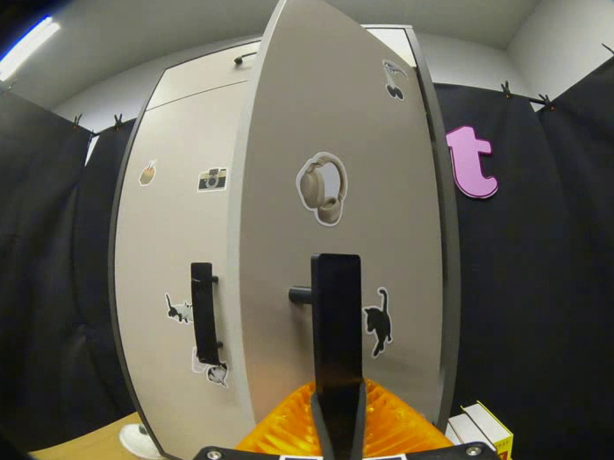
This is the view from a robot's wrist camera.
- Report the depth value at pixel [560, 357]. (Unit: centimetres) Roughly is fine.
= 36
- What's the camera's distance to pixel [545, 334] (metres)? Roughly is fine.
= 0.39
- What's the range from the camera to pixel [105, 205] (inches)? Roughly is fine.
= 40
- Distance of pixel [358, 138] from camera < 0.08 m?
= No.
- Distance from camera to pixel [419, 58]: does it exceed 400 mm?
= No.
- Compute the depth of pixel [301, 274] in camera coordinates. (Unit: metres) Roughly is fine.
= 0.12
